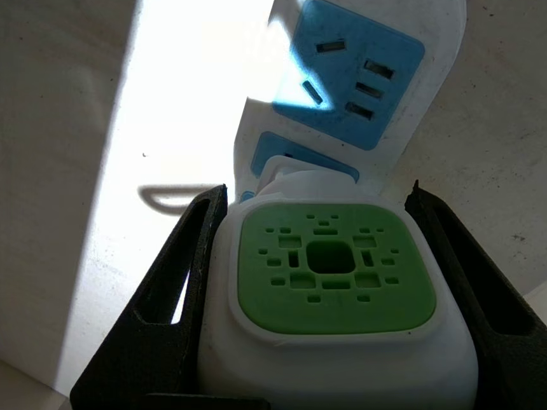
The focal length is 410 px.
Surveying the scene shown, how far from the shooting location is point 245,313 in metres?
0.072

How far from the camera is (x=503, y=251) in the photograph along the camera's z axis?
0.169 meters

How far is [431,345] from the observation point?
68 millimetres

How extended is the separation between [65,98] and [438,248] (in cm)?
17.2

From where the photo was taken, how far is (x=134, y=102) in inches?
7.08

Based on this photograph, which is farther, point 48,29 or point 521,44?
point 48,29

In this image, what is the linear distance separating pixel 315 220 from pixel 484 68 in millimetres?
81

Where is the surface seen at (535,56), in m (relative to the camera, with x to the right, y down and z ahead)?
(0.079, -0.044, 0.123)

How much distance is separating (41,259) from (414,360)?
26.7cm

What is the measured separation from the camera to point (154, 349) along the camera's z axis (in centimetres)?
7.1

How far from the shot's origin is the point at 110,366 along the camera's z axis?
0.068 m

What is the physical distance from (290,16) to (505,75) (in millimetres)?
70

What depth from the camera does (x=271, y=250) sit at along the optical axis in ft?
0.274

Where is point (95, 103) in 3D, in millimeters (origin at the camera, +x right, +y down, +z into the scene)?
(-79, -45, 186)

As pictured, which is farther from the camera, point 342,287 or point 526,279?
point 526,279

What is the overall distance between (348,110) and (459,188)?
53 millimetres

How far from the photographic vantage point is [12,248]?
0.889ft

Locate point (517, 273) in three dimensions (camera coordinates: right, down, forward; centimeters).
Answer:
(10.6, 3.0, 17.5)

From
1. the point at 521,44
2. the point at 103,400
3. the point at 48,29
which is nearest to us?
the point at 103,400

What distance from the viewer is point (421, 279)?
78 mm

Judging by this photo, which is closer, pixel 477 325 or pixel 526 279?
pixel 477 325

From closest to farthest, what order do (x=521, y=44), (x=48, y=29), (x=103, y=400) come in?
(x=103, y=400) < (x=521, y=44) < (x=48, y=29)

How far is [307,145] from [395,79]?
39mm
